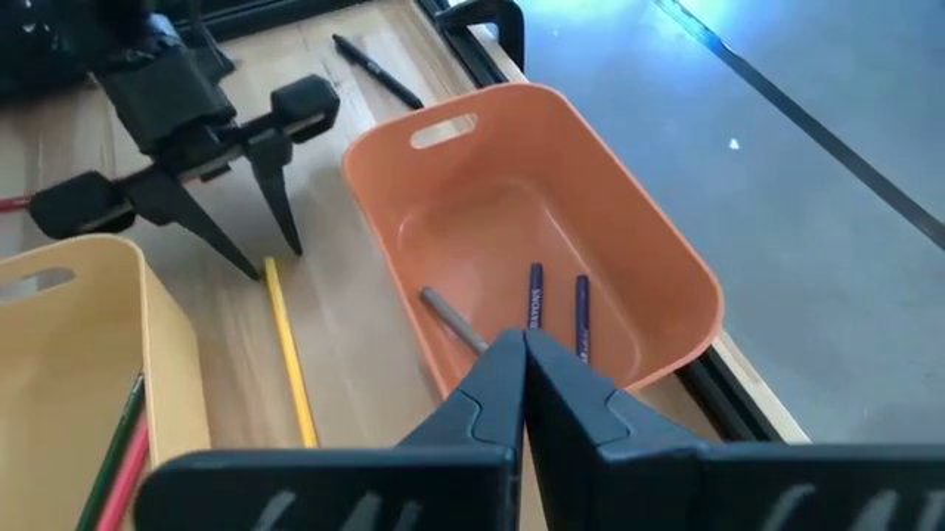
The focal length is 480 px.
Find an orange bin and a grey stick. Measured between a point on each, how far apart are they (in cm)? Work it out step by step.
Orange bin: pixel (650, 251), depth ≈ 26.7 cm
Grey stick: pixel (451, 320), depth ≈ 30.7 cm
Difference in the image plane ≈ 12.1 cm
Depth difference = 30.7 − 26.7 = 4.0 cm
Straight-line distance = √(difference in the image plane² + depth difference²) = √(12.1² + 4.0²) = 12.7 cm
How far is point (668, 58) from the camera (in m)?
1.726
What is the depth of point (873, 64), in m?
1.699
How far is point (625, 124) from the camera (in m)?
1.555
